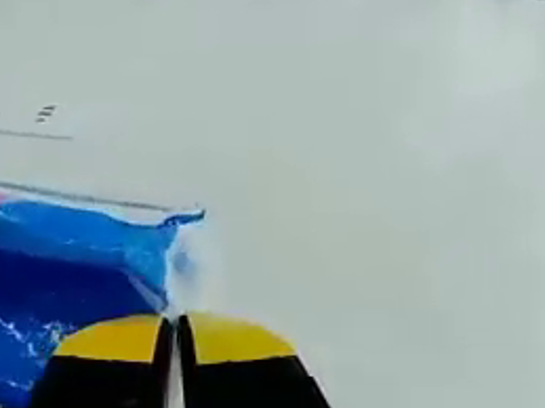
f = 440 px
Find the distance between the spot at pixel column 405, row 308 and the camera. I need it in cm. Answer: I'd estimate 29.0 cm.
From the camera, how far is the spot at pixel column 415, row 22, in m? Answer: About 0.635 m from the camera.
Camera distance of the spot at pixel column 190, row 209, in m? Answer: Depth: 0.328 m.
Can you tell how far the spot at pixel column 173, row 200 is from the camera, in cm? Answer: It's about 33.2 cm away.
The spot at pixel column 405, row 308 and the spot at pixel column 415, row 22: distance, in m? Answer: The distance is about 0.507 m.
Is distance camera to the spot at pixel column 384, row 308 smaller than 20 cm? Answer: no
